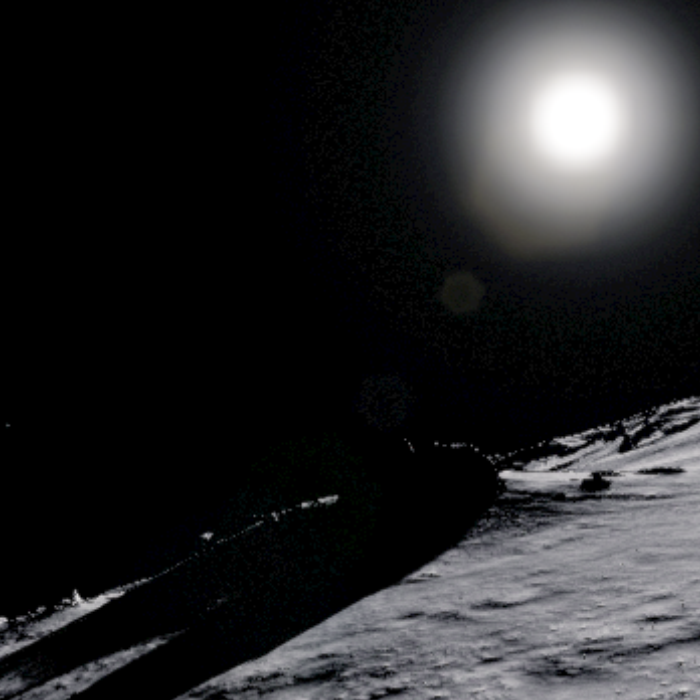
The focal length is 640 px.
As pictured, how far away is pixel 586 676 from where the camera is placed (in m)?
6.81

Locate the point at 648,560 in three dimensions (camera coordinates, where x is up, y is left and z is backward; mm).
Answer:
(-4042, -5727, -11624)

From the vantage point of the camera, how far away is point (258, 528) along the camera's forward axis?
2873 cm

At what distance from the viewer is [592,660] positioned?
23.8ft

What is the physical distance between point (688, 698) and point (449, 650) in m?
4.34

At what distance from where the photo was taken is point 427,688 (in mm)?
8016

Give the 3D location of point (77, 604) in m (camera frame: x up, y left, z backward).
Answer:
(-22.15, 22.84, -59.24)

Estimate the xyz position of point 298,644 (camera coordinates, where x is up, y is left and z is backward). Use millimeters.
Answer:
(-5821, 888, -12900)

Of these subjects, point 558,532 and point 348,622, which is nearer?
point 348,622

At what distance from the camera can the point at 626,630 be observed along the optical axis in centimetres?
801

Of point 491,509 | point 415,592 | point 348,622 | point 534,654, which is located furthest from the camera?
point 491,509

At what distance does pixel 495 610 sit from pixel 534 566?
10.8 feet

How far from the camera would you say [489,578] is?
13.9 meters

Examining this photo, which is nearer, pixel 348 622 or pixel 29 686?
pixel 348 622

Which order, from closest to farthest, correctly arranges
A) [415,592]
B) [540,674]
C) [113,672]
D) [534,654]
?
[540,674] → [534,654] → [415,592] → [113,672]

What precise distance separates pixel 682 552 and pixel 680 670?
6.10 metres

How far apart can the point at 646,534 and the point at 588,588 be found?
431cm

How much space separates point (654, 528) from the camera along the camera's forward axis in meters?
14.7

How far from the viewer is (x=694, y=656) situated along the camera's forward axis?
639cm

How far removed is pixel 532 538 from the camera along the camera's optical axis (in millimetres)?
17645

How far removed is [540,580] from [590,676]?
5.82 m

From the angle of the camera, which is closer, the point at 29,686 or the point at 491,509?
the point at 29,686

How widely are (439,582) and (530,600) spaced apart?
414cm
